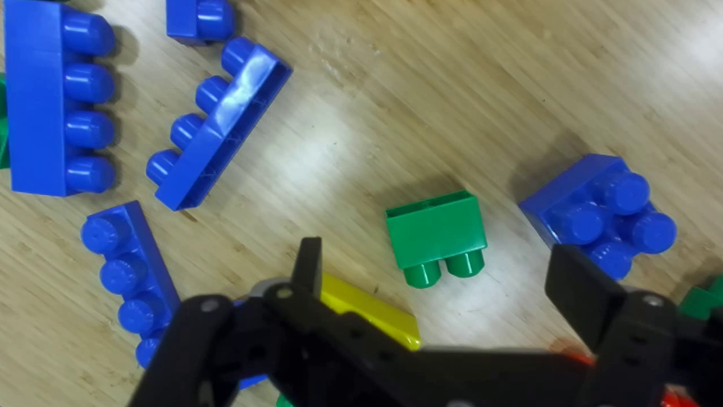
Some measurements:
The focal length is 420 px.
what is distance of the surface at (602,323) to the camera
approximately 0.127 meters
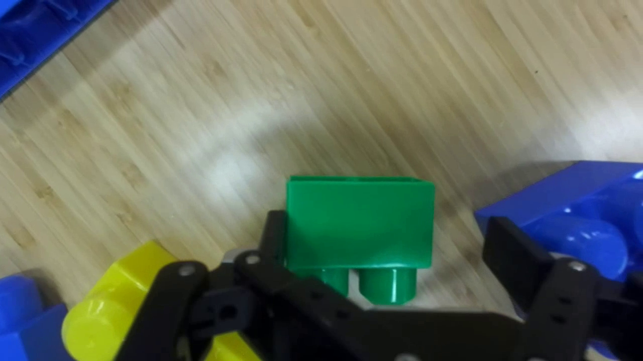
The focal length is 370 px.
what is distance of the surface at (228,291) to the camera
approximately 0.110 meters
